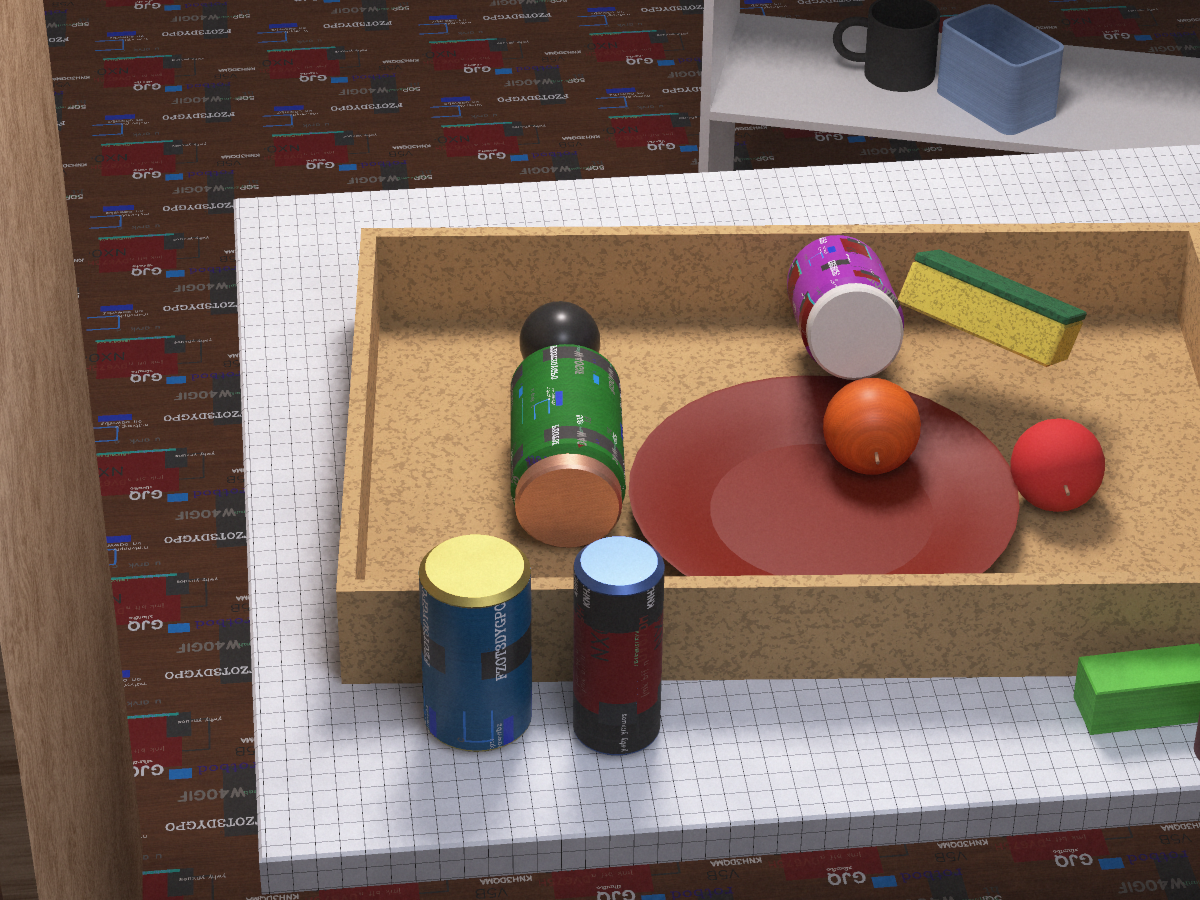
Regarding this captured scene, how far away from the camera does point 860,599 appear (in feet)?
6.020

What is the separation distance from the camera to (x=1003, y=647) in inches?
73.29

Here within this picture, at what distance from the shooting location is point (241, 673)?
2911mm

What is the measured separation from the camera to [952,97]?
10.655 feet

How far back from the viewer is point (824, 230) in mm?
2140

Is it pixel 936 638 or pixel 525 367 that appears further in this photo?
pixel 525 367

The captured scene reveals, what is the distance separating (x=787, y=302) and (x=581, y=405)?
0.863 feet

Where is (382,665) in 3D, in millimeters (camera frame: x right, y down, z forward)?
(-134, 133, 1858)

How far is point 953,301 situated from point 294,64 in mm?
1961

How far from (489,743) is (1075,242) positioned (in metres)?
0.619

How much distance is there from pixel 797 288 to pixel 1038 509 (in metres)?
0.226

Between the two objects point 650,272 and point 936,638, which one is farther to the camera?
point 650,272

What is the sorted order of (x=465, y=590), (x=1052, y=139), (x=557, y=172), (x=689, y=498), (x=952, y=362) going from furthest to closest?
(x=557, y=172) → (x=1052, y=139) → (x=952, y=362) → (x=689, y=498) → (x=465, y=590)

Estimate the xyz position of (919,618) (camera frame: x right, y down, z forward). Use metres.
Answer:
(0.196, 0.103, 1.845)

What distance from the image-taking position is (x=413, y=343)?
215.0cm

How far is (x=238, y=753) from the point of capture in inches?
111.08

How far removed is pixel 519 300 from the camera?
2166 millimetres
